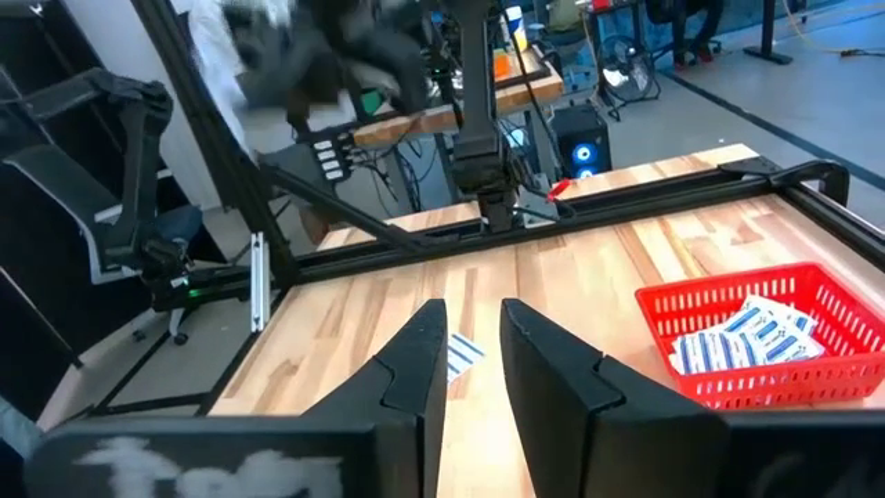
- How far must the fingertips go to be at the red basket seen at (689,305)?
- Estimated at 380 mm.
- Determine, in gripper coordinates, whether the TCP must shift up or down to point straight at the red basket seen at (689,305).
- It's down.
